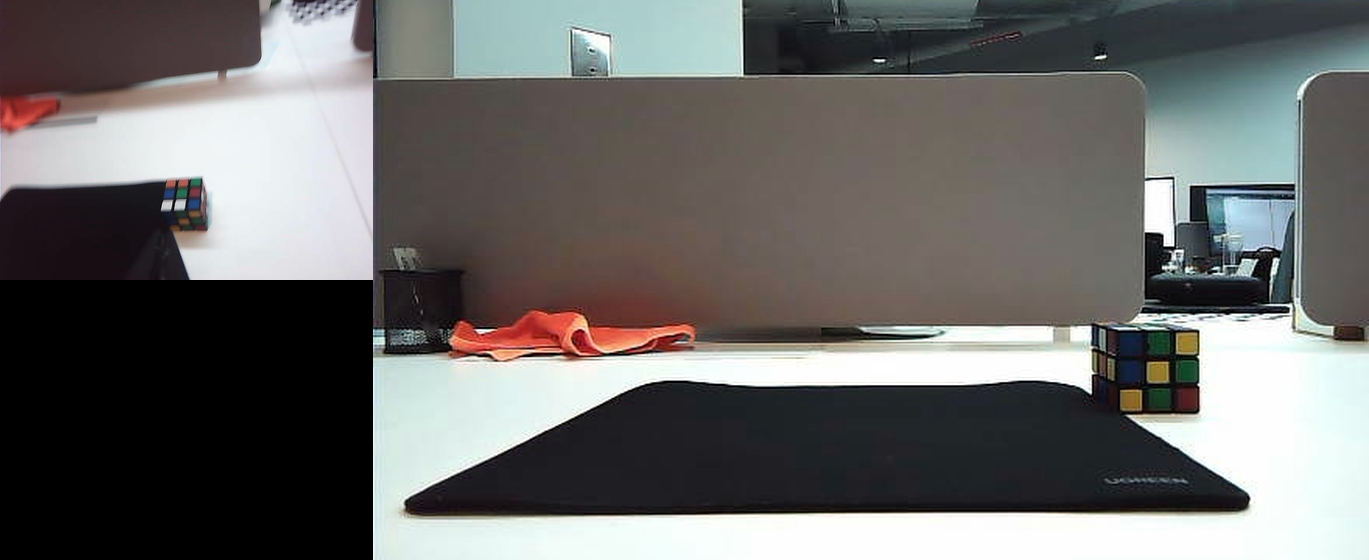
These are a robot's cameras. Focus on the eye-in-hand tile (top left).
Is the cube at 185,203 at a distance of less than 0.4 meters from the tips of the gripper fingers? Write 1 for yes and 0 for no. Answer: 1
